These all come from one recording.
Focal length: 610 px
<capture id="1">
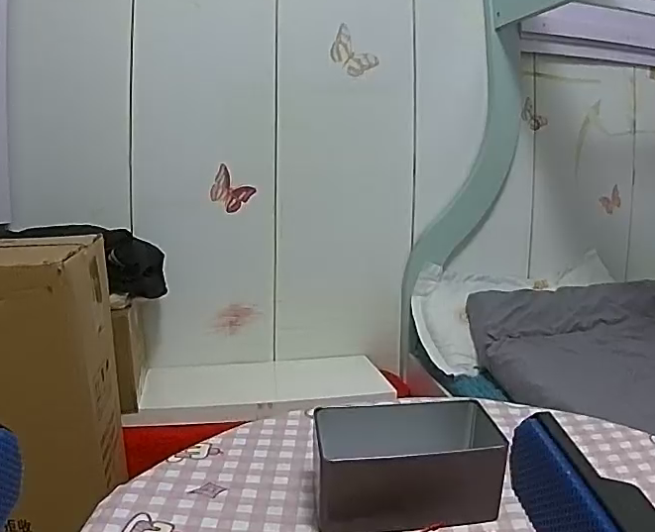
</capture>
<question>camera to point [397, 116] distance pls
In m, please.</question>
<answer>1.68m.</answer>
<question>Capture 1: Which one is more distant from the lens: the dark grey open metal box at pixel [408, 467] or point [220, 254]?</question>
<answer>Point [220, 254].</answer>
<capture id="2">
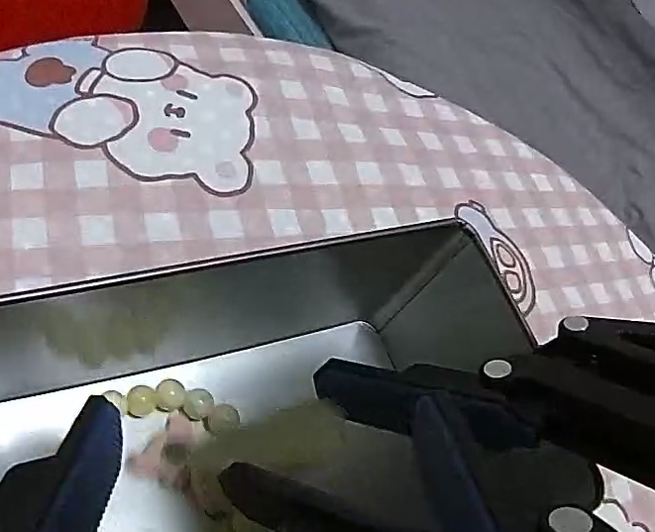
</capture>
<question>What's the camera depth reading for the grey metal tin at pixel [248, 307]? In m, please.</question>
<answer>0.17m.</answer>
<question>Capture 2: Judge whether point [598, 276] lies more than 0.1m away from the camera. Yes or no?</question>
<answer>Yes.</answer>
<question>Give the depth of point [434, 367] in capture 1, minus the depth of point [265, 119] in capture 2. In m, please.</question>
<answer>1.27m.</answer>
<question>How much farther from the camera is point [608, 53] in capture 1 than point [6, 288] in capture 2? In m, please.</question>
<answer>1.57m.</answer>
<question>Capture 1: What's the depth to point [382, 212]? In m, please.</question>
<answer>1.72m.</answer>
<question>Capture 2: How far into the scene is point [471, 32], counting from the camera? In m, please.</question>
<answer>0.83m.</answer>
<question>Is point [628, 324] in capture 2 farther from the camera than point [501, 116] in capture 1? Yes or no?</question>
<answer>No.</answer>
